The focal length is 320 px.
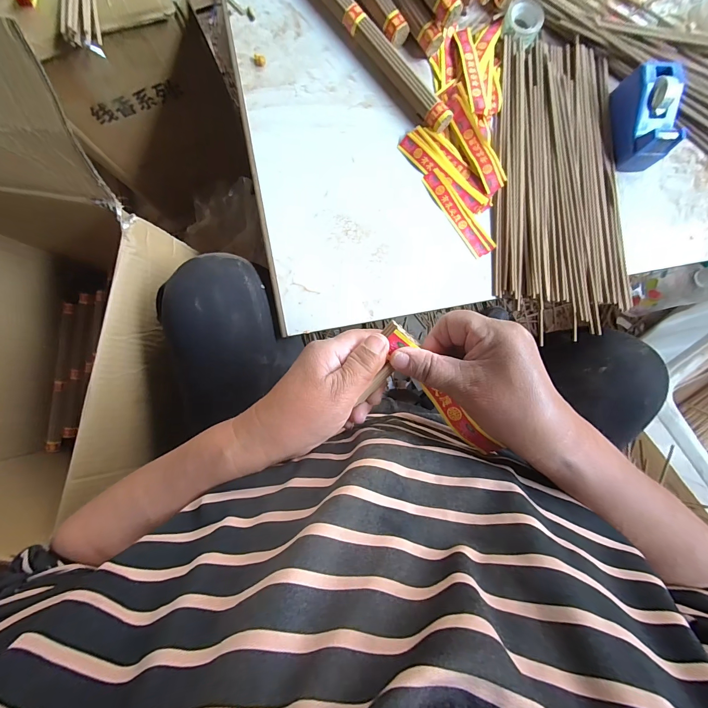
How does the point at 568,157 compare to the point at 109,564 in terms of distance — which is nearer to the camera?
the point at 109,564

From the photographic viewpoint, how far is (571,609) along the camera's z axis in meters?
0.137

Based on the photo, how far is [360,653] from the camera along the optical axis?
12.6 centimetres

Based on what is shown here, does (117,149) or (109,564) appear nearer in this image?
(109,564)

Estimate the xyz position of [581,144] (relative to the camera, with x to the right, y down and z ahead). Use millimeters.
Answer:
(278, -256, 390)

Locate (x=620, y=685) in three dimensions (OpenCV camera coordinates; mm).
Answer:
(98, 122, 117)

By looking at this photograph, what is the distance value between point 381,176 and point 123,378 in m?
0.407

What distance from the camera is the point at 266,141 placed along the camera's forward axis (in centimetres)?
38.2

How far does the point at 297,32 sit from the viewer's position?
1.298 feet

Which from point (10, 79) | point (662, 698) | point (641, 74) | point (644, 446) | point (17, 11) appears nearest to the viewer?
point (662, 698)

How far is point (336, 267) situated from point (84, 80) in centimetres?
47.8

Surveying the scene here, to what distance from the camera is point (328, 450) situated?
224 millimetres

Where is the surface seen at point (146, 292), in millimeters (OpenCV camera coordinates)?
(-269, -79, 412)

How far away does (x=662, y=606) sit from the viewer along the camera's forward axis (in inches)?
6.13

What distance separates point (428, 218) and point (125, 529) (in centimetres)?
40.7

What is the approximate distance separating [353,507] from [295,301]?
0.853ft

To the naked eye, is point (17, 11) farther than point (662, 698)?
Yes

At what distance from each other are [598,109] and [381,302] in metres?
0.365

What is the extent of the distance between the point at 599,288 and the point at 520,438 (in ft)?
0.988

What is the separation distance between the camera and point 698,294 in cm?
73.8

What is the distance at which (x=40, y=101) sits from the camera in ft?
0.976

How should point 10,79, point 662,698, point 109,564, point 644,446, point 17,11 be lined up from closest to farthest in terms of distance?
point 662,698 → point 109,564 → point 10,79 → point 17,11 → point 644,446

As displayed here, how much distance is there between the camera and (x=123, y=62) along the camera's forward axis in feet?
1.520
